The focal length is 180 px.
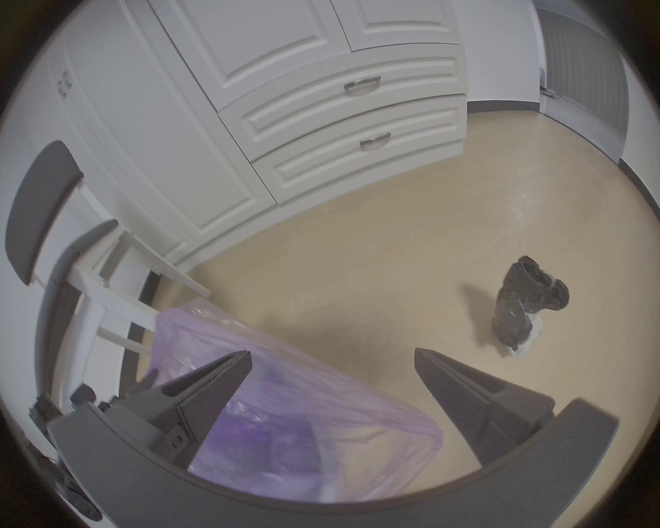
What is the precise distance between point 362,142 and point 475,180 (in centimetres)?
41.3

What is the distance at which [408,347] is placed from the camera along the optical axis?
0.311m

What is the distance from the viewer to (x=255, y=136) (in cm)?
42.5

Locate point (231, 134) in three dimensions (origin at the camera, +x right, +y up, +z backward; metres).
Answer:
(-0.284, 0.373, -0.402)

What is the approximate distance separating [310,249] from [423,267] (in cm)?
32.8

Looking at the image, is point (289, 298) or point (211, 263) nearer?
point (289, 298)

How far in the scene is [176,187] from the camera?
46.3 cm

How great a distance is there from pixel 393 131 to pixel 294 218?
0.475m

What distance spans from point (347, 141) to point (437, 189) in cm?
33.3

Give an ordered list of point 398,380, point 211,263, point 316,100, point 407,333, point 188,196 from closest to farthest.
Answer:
1. point 398,380
2. point 407,333
3. point 316,100
4. point 188,196
5. point 211,263

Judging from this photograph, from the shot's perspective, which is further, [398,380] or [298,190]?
[298,190]

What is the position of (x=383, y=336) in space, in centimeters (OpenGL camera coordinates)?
(10.9, -14.6, -34.0)

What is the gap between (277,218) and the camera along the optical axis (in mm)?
687

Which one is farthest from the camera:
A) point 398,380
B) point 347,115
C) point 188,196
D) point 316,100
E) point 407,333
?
point 188,196

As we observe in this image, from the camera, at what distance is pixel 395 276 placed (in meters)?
0.404

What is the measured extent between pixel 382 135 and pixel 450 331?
58.0 cm

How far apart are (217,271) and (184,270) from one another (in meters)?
0.291

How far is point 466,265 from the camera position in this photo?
0.352 meters

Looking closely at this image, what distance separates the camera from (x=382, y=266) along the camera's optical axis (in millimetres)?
431

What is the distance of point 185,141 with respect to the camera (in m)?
0.368

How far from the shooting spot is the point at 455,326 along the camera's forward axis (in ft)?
0.971

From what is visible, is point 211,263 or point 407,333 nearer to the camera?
point 407,333

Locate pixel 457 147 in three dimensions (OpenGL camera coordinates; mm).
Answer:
(515, 473, -547)
